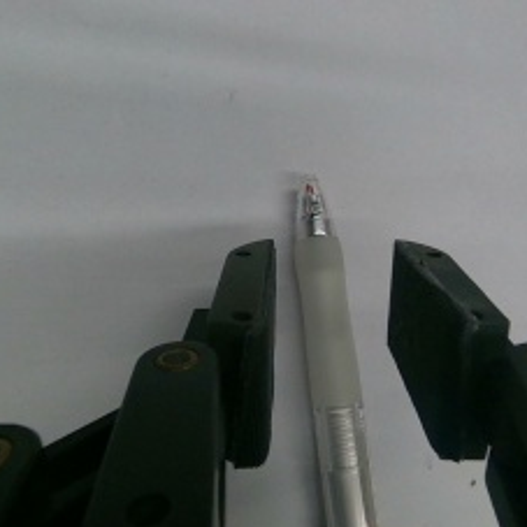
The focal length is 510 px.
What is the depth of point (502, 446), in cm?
7.1
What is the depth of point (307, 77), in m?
0.134
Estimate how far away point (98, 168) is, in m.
0.110
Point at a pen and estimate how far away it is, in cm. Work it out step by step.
Location: (319, 258)
Edges: (310, 370), (356, 365)
Apparent size = √((356 − 310)² + (370 − 365)²) = 46 px
Actual size ≈ 1.1 cm
Distance = focal length × actual size / apparent size = 510 × 1.1 / 46 = 12.2 cm
